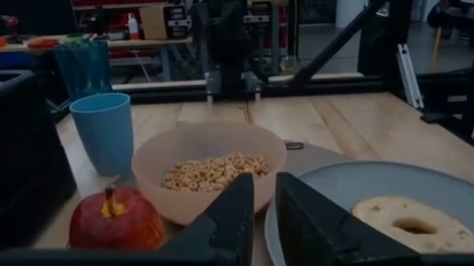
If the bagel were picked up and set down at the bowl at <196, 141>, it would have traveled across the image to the left.
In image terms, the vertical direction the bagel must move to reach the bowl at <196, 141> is up.
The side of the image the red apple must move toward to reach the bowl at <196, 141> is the right.
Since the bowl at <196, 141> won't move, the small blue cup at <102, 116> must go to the right in the image to meet it.
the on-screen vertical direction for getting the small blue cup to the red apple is down
